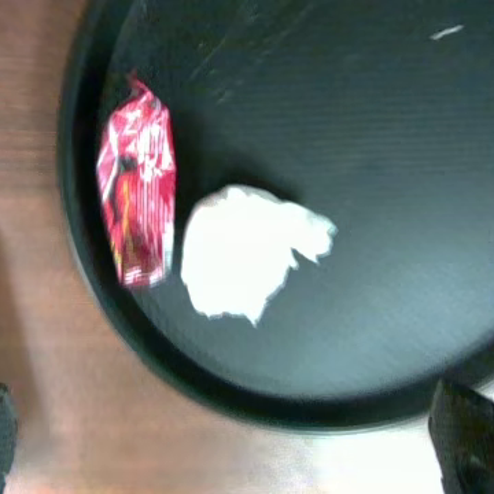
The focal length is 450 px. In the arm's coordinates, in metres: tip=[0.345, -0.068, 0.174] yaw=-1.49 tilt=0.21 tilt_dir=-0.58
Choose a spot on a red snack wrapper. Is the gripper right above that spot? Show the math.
Red snack wrapper: pixel (135, 163)
Going straight down, the gripper lands at: (189, 227)
Gap right in the image ≈ -0.026 m
Gap up in the image ≈ 0.035 m
Image right, in the arm's axes = (cos(yaw), sin(yaw)) = (cos(-1.49), sin(-1.49)) = (0.081, -0.997)
Image up, in the arm's axes = (-sin(yaw), cos(yaw)) = (0.997, 0.081)
Move = gap right * image right + gap up * image up = -0.026 * (0.081, -0.997) + 0.035 * (0.997, 0.081) = (0.033, 0.029) m
Target = tip + move = (0.345, -0.068) + (0.033, 0.029) = (0.378, -0.039) m
Length of the move = sqrt(0.033^2 + 0.029^2) = 0.044 m
Lined up (within 0.02 m)? 0.044 >= 0.02, so no
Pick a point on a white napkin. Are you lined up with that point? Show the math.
White napkin: pixel (247, 228)
Going straight down, the gripper lands at: (189, 227)
Gap right in the image ≈ 0.032 m
Gap up in the image ≈ -0.002 m
Image right, in the arm's axes = (cos(yaw), sin(yaw)) = (cos(-1.49), sin(-1.49)) = (0.081, -0.997)
Image up, in the arm's axes = (-sin(yaw), cos(yaw)) = (0.997, 0.081)
Move = gap right * image right + gap up * image up = 0.032 * (0.081, -0.997) + (-0.002) * (0.997, 0.081) = (0.001, -0.032) m
Target = tip + move = (0.345, -0.068) + (0.001, -0.032) = (0.346, -0.100) m
Length of the move = sqrt(0.001^2 + (-0.032)^2) = 0.032 m
Lined up (within 0.02 m)? 0.032 >= 0.02, so no
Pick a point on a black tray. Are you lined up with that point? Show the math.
Black tray: pixel (369, 118)
Going straight down, the gripper lands at: (189, 227)
Gap right in the image ≈ 0.107 m
Gap up in the image ≈ 0.058 m
Image right, in the arm's axes = (cos(yaw), sin(yaw)) = (cos(-1.49), sin(-1.49)) = (0.081, -0.997)
Image up, in the arm's axes = (-sin(yaw), cos(yaw)) = (0.997, 0.081)
Move = gap right * image right + gap up * image up = 0.107 * (0.081, -0.997) + 0.058 * (0.997, 0.081) = (0.066, -0.102) m
Target = tip + move = (0.345, -0.068) + (0.066, -0.102) = (0.411, -0.170) m
Length of the move = sqrt(0.066^2 + (-0.102)^2) = 0.121 m
Lined up (within 0.02 m)? 0.121 >= 0.02, so no
